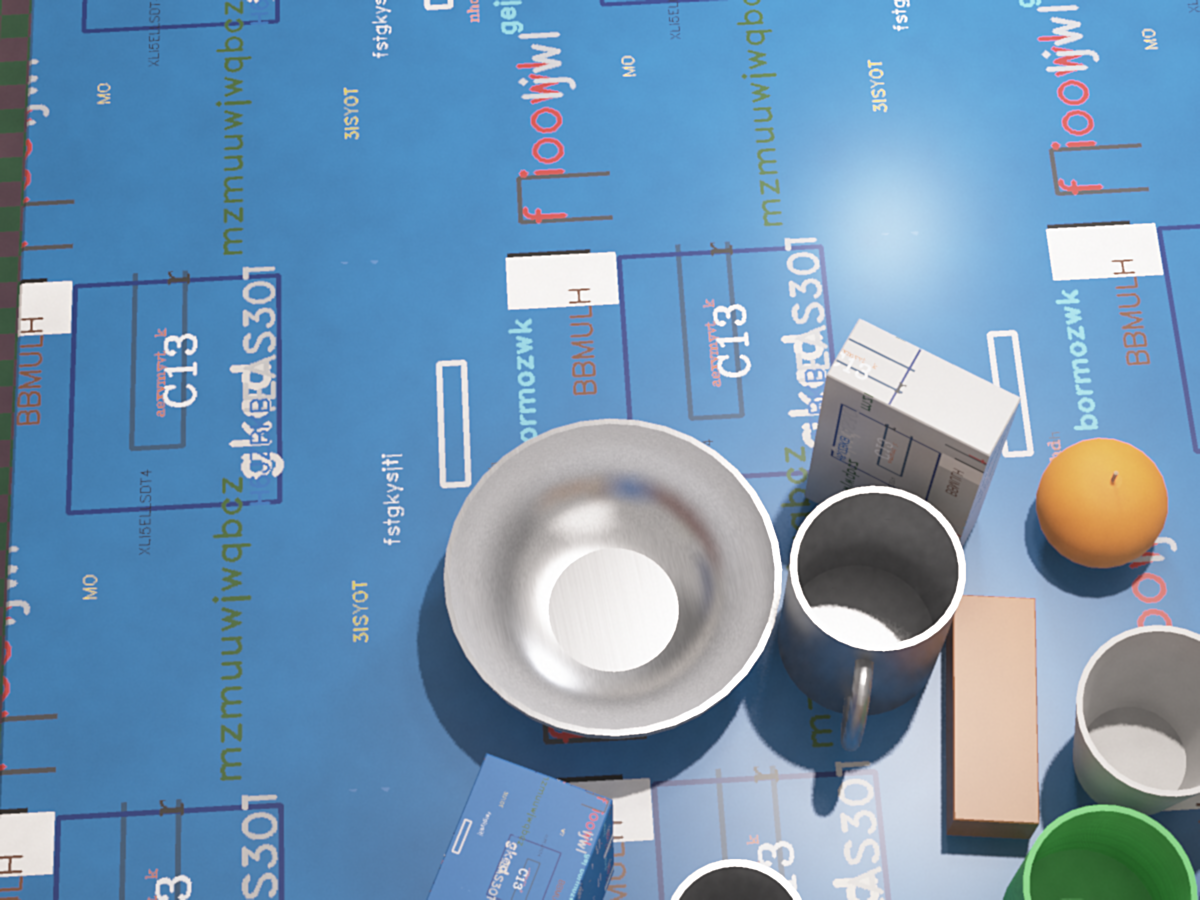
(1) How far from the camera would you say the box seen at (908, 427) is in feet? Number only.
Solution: 4.1
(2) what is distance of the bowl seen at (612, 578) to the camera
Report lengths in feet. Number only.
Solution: 4.6
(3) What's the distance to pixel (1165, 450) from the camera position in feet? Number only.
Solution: 4.7
